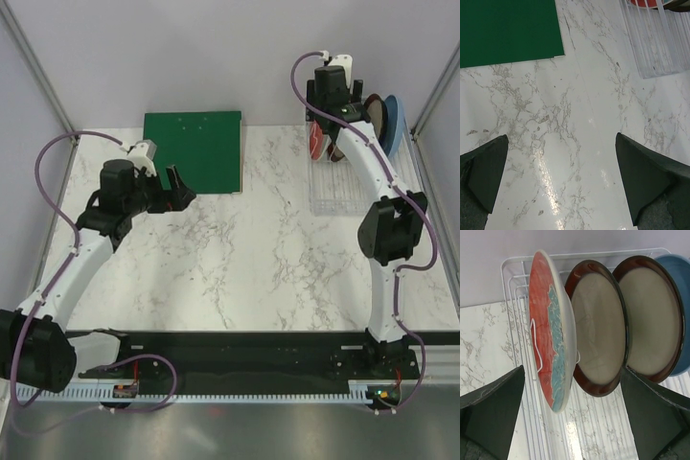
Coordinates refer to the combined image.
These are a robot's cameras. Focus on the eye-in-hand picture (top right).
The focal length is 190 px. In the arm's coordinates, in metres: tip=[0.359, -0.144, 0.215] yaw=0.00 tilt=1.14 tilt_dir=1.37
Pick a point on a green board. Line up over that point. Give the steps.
Green board: pixel (478, 29)
Spot straight below the gripper: (516, 149)
Error right in the image: about -0.079 m
Error up in the image: about 0.202 m
Image right, in the arm's axes = (cos(yaw), sin(yaw)) = (cos(0.00), sin(0.00)) = (1.000, 0.000)
Image up, in the arm's axes = (-sin(yaw), cos(yaw)) = (0.000, 1.000)
Move = error right * image right + error up * image up = -0.079 * (1.000, 0.000) + 0.202 * (0.000, 1.000) = (-0.079, 0.202) m
New position = tip + move = (0.359, -0.144) + (-0.079, 0.202) = (0.280, 0.058) m
Length of the move = sqrt((-0.079)^2 + 0.202^2) = 0.217 m
Already lined up (within 0.02 m)? 0.217 >= 0.02, so no
